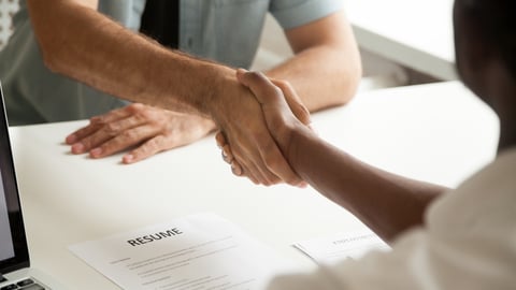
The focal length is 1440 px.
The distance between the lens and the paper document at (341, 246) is 2.28m.
